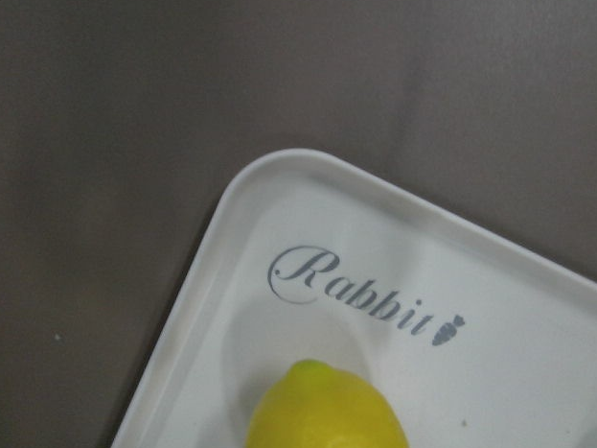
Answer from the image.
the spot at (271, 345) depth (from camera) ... 20 centimetres
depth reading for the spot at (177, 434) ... 20 centimetres
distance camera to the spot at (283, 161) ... 18 centimetres
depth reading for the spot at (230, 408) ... 20 centimetres
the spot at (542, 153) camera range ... 20 centimetres
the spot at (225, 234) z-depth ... 19 centimetres
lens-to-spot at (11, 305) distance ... 19 centimetres
